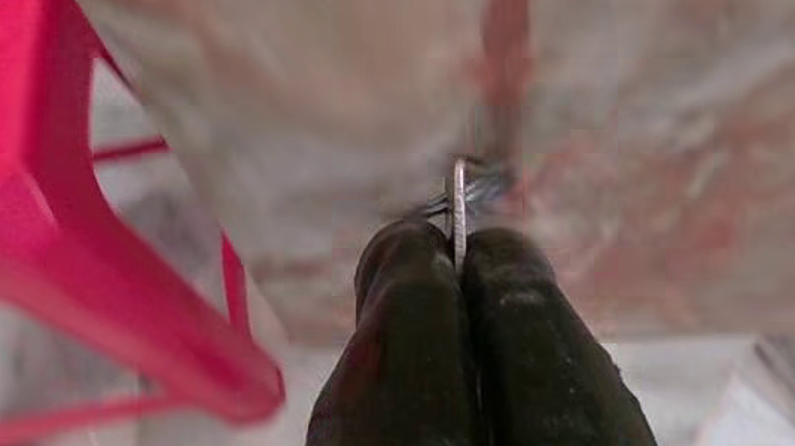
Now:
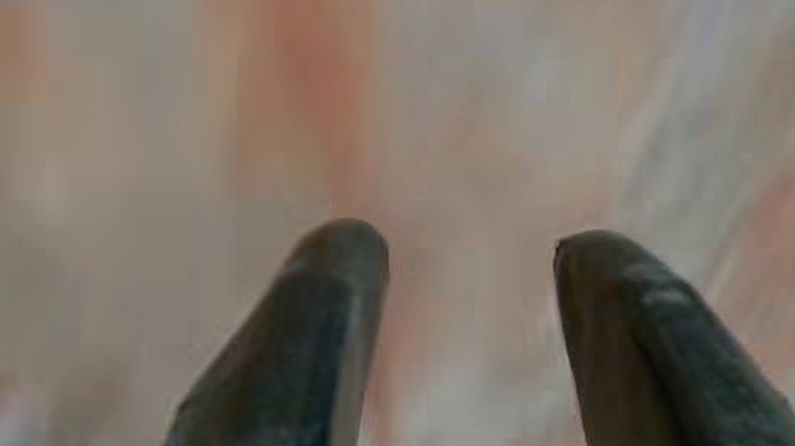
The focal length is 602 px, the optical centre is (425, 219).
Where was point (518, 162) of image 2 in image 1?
out of view
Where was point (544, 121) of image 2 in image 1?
out of view
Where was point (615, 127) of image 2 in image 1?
out of view
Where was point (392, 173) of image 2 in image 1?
out of view
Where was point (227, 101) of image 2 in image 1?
out of view
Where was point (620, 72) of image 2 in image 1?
out of view
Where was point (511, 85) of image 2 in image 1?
out of view
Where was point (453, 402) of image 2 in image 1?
[614, 58]
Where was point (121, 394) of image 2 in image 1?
out of view
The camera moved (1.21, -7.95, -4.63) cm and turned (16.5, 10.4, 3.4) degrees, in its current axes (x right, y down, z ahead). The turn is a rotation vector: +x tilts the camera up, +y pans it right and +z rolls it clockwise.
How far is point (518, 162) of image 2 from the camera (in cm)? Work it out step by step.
In image 1: out of view, so can't triangulate
Estimated depth ≈ 18.4 cm
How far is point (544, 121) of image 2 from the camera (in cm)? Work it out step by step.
In image 1: out of view, so can't triangulate
Estimated depth ≈ 17.6 cm
